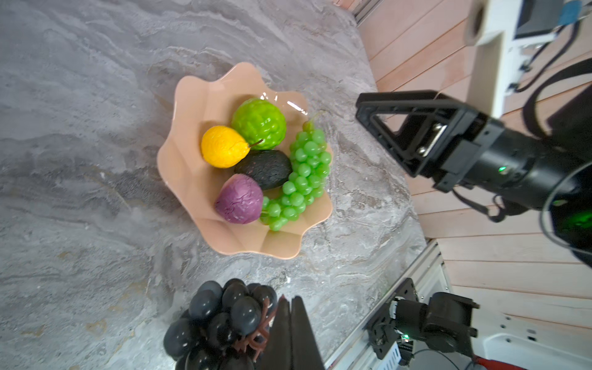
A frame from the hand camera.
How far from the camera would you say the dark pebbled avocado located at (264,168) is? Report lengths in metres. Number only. 0.288
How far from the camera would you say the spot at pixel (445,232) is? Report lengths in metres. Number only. 0.648
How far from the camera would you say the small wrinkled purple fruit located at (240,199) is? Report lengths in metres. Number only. 0.242
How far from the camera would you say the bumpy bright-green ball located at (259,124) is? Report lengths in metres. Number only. 0.270
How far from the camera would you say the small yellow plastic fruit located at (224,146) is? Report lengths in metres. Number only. 0.257
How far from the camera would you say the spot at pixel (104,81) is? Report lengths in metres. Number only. 0.248
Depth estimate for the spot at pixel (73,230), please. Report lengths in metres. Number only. 0.209
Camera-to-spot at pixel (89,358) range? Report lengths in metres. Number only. 0.199
